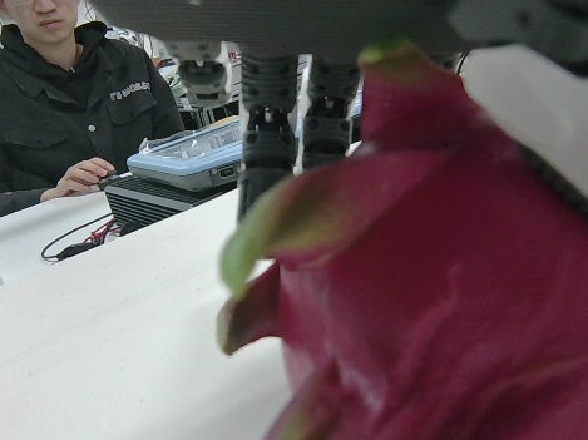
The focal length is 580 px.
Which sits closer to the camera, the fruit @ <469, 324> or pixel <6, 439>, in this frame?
fruit @ <469, 324>
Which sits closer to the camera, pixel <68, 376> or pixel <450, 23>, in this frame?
pixel <450, 23>
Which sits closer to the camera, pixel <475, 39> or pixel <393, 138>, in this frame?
pixel <475, 39>
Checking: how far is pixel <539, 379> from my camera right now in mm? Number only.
87
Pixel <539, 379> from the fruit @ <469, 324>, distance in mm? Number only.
12
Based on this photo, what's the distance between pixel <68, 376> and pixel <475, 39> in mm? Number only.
253
